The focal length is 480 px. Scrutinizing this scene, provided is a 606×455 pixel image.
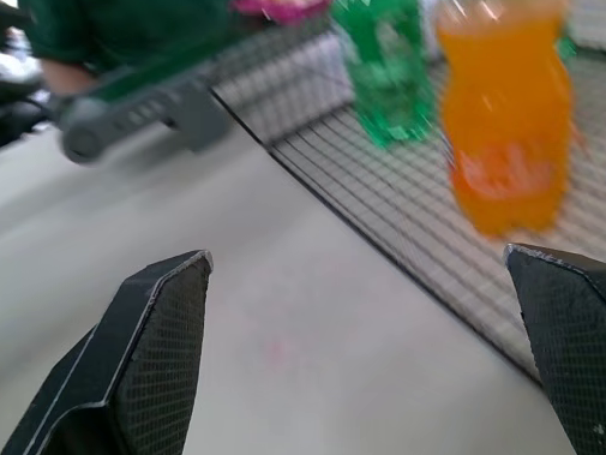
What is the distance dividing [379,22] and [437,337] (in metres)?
0.203

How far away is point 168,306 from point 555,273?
0.066m

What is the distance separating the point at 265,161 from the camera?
16.01 inches

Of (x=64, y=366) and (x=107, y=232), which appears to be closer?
(x=64, y=366)

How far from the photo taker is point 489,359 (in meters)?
0.202

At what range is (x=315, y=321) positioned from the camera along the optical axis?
251mm

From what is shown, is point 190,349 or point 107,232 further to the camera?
point 107,232

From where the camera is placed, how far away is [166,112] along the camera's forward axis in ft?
1.395

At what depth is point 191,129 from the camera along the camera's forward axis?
0.443 metres

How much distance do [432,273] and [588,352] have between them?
0.596 feet

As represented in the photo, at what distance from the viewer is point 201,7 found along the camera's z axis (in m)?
0.875

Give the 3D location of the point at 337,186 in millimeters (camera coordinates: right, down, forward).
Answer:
(25, -30, 346)

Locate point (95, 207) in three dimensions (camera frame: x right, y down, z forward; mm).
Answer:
(-189, -19, 436)

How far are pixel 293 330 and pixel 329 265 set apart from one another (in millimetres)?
49

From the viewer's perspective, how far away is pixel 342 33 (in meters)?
0.323

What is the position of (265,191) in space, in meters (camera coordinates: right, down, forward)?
(-0.029, -0.028, 0.370)

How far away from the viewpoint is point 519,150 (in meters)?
0.221

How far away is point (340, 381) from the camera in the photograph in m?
0.217

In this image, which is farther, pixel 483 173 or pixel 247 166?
pixel 247 166

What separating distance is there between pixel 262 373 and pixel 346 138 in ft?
0.748

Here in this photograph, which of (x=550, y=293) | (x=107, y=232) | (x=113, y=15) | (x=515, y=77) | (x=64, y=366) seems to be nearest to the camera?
(x=64, y=366)

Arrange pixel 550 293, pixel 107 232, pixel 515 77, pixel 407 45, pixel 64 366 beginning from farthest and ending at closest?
1. pixel 107 232
2. pixel 407 45
3. pixel 515 77
4. pixel 550 293
5. pixel 64 366

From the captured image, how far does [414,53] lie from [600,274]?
0.284 meters
